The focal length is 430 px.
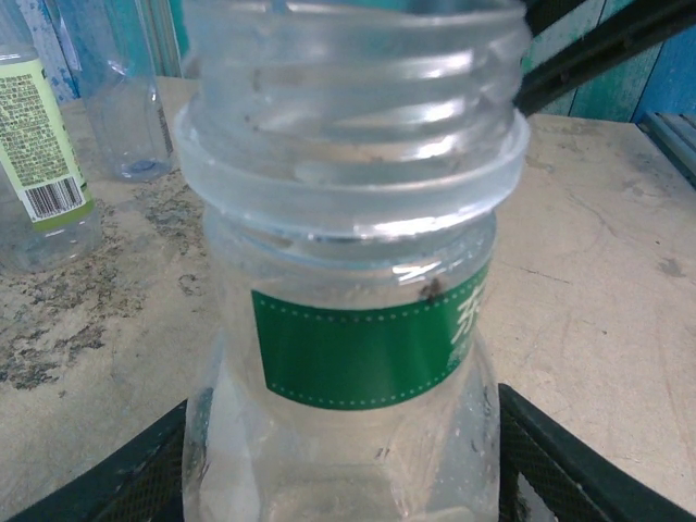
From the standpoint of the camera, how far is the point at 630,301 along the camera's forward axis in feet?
0.822

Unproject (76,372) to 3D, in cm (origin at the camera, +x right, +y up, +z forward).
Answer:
(-13.0, -5.3, 20.0)

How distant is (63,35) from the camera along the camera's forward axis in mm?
299

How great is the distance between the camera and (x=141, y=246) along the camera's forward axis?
0.286m

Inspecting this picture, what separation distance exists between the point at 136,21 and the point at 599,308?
0.375 metres

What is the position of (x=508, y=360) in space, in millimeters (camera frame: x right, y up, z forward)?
(79, -50, 212)

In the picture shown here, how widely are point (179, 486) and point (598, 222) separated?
342mm

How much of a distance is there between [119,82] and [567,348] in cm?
35.1

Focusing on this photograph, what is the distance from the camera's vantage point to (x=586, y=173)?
40.0 centimetres

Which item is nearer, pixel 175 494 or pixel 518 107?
pixel 175 494

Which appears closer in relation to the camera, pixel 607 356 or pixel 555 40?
pixel 607 356

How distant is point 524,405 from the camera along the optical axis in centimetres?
7.9

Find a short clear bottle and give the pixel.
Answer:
(349,325)

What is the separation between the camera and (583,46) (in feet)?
0.354

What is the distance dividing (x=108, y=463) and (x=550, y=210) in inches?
13.65

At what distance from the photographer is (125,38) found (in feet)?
1.006

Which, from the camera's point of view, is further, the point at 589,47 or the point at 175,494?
the point at 589,47

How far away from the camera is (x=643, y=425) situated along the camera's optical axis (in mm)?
184
